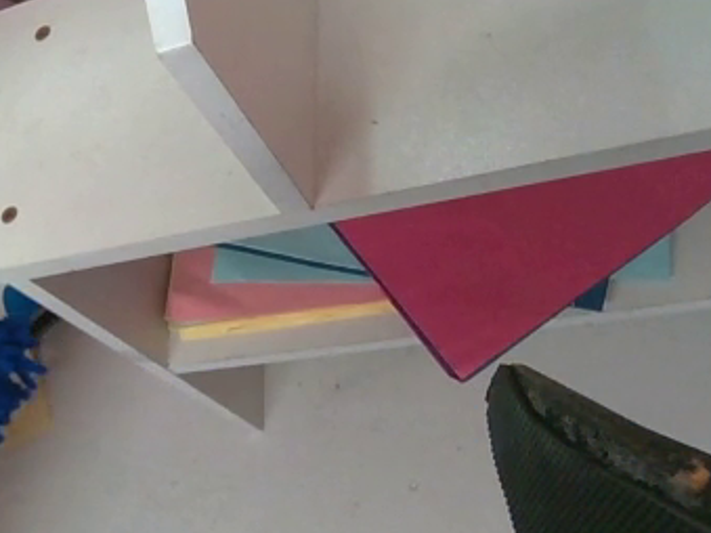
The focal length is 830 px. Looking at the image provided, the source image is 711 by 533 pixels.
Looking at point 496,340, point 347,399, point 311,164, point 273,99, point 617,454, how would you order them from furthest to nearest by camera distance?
point 347,399 → point 496,340 → point 311,164 → point 273,99 → point 617,454

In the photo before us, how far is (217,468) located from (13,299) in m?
0.222

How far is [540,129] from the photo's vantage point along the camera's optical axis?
0.862 ft

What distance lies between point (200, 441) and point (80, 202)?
10.34 inches

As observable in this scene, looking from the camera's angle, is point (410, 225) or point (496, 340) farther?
point (410, 225)

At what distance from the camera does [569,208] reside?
1.225 ft

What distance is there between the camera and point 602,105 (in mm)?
259

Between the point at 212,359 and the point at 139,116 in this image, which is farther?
the point at 212,359

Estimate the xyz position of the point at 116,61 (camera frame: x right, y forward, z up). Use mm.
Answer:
(-101, 342, 87)

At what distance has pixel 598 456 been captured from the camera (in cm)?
11.2

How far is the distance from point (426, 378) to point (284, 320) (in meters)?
0.133

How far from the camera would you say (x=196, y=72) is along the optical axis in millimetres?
211

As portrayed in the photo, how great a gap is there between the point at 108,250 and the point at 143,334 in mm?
108

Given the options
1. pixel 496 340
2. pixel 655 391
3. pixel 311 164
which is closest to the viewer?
pixel 311 164

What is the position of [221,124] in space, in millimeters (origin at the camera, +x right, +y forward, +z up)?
(-38, 232, 40)

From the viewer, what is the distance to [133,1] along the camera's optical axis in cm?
35.4

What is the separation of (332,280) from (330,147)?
12.9 centimetres

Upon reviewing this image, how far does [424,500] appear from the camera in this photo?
0.478 meters

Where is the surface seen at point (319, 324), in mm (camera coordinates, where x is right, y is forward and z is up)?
(-18, 404, -28)

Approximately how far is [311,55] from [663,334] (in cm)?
28.1

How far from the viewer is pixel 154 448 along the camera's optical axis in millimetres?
545

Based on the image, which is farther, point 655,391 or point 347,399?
point 347,399

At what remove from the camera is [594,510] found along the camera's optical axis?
11.2 centimetres
